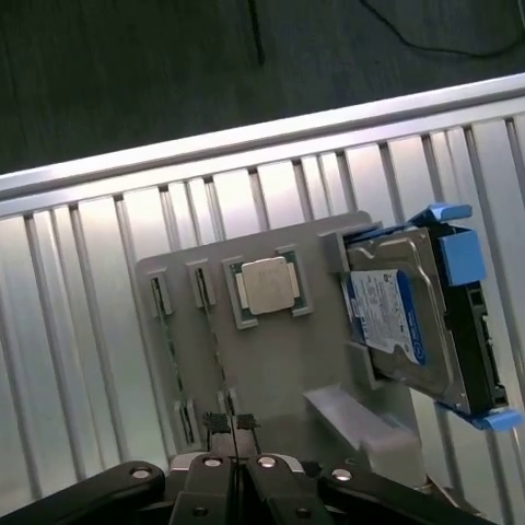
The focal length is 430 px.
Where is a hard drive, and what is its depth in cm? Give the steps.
Position in the image: (418, 312)
Edges: (404, 229), (435, 400)
Size in the image = √((435 − 404)² + (400 − 229)²) = 174 px
Physical size ≈ 10.2 cm
Depth = focal length × physical size / size in the image = 430 × 10.2 / 174 = 25.2 cm
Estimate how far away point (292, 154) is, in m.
0.380
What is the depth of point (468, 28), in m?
1.298
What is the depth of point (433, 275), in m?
0.226
